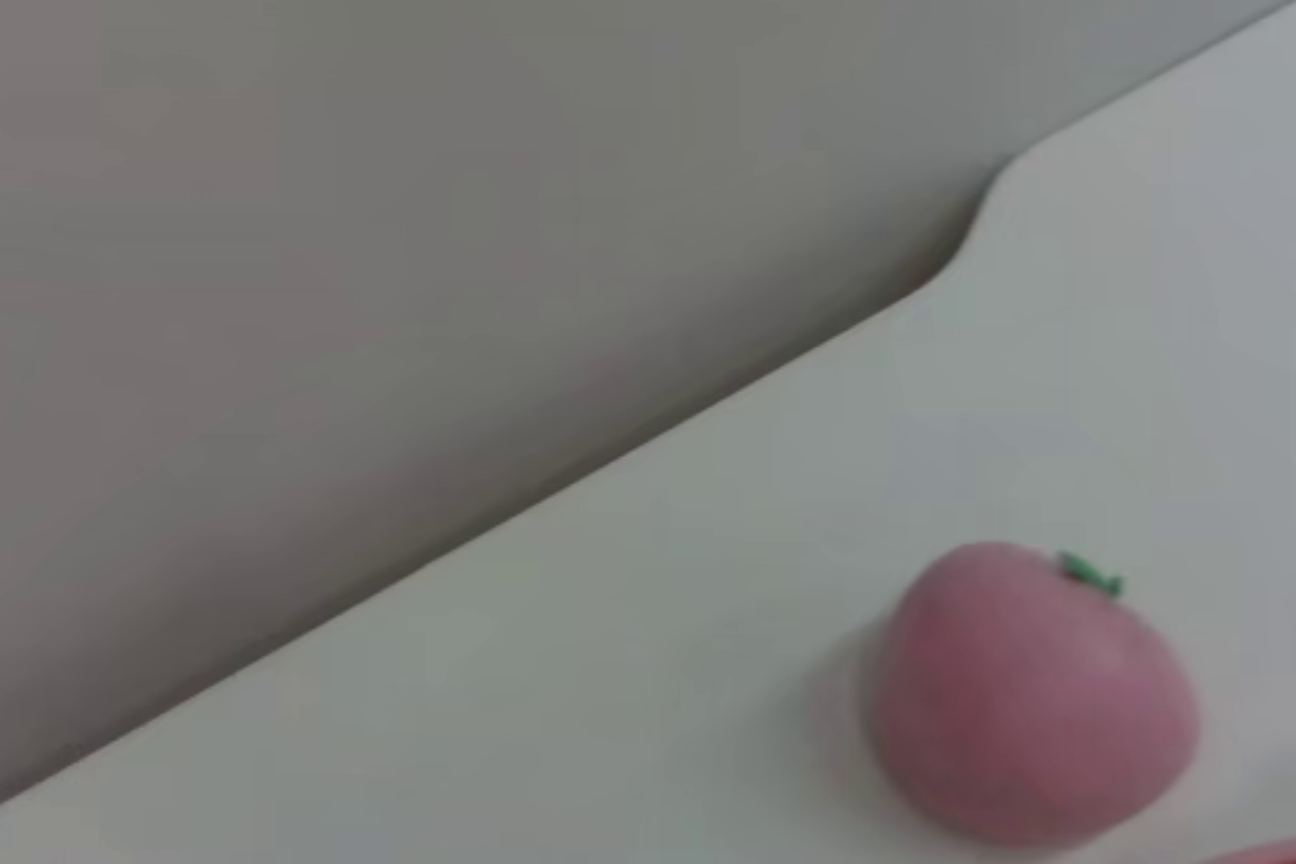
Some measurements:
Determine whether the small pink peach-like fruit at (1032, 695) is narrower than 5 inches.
yes
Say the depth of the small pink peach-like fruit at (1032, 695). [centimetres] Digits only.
32.7
